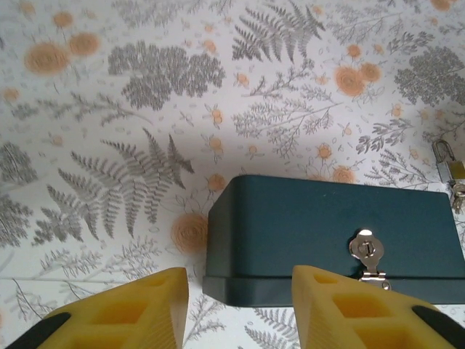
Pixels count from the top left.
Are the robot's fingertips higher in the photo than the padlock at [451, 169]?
no
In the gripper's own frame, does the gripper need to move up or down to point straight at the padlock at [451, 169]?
down
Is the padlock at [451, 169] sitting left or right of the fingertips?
right
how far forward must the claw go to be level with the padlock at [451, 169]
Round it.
27 cm
